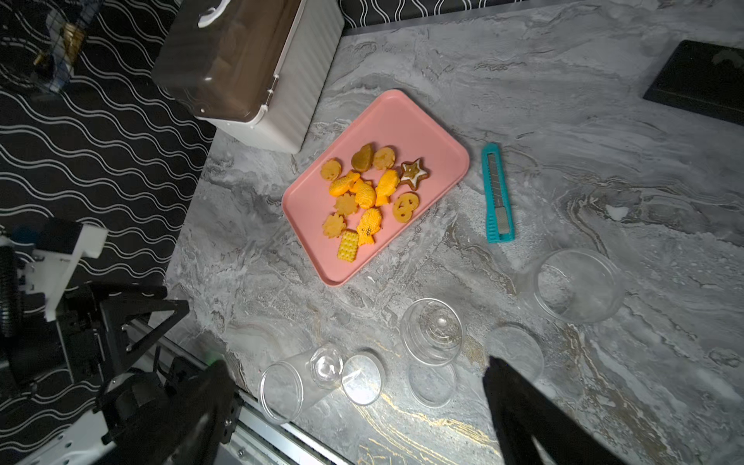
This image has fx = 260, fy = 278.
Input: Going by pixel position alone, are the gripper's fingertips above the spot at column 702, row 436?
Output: yes
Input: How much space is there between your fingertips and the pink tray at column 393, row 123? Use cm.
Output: 44.5cm
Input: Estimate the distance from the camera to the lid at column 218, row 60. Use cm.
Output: 36.8cm
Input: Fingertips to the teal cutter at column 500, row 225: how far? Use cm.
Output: 32.7cm
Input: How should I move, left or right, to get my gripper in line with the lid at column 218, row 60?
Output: left
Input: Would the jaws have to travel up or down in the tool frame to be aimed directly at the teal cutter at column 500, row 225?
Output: down
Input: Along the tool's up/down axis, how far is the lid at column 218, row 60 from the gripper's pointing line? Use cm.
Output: up 12.1cm
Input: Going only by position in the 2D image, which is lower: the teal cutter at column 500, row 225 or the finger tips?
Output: the finger tips
